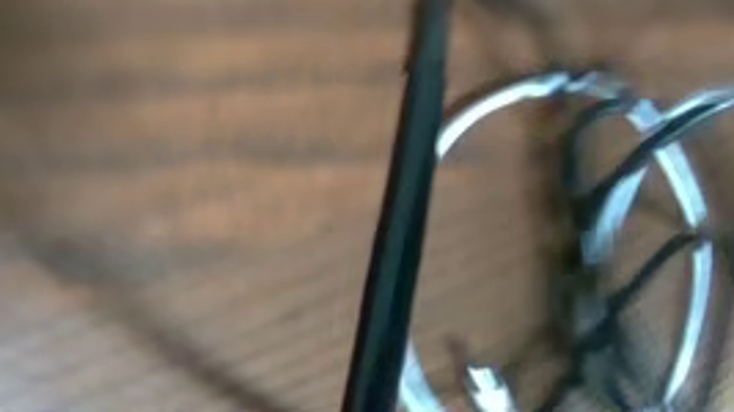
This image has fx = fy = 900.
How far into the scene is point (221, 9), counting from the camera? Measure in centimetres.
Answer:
~18 centimetres
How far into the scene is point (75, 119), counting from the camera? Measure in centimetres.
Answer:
~16 centimetres
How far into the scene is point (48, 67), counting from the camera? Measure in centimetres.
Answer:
~16 centimetres
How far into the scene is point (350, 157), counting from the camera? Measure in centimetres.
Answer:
~20 centimetres
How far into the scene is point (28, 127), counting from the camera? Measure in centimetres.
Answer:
~16 centimetres
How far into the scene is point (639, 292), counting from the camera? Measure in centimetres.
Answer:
~26 centimetres
